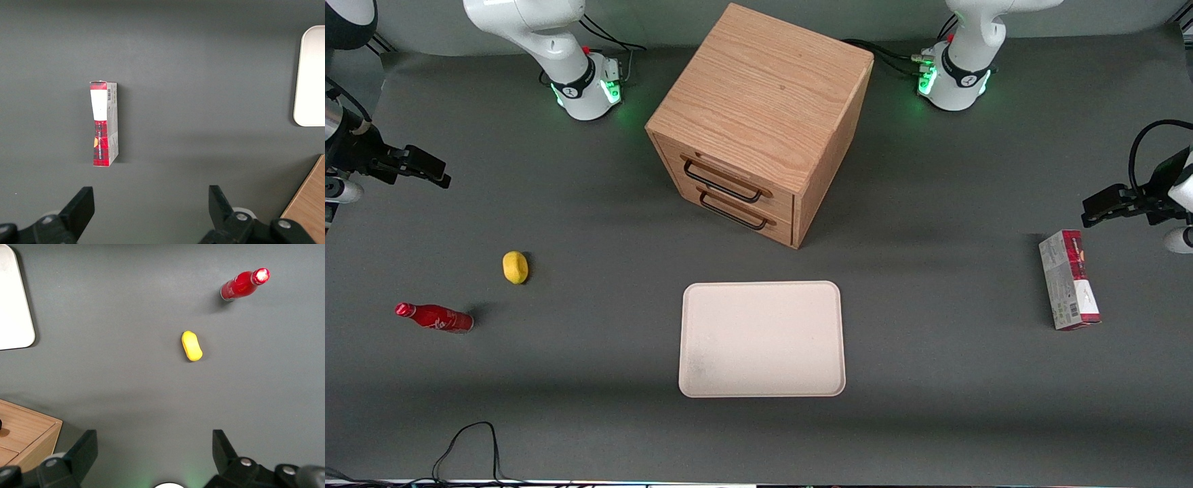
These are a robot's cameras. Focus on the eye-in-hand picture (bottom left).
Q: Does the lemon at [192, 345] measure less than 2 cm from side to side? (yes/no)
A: no
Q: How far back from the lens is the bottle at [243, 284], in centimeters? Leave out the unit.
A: 41.1
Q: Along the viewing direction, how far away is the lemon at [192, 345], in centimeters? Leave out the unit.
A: 52.5
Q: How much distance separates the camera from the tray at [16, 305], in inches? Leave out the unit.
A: 20.7
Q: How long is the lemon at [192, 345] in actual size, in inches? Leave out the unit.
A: 3.5
